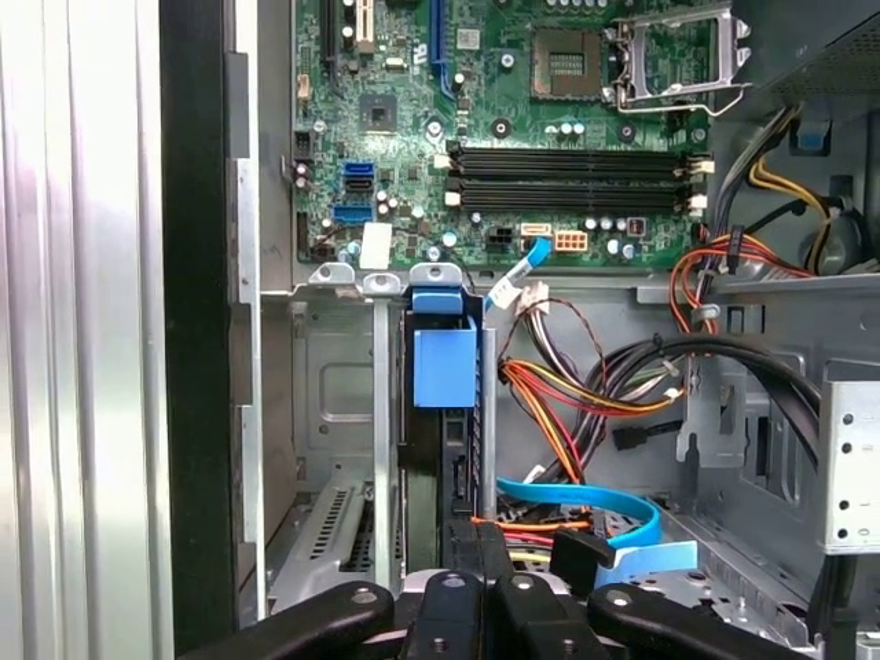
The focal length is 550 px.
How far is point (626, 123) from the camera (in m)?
0.321
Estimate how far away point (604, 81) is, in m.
0.319
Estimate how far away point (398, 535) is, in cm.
19.2
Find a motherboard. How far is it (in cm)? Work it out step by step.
Position in the image: (459, 123)
Opposite edges: (294, 134), (707, 134)
Apparent size = 707 − 294 = 413 px
Actual size ≈ 24.2 cm
Distance = focal length × actual size ÷ apparent size = 550 × 24.2 ÷ 413 = 32.2 cm
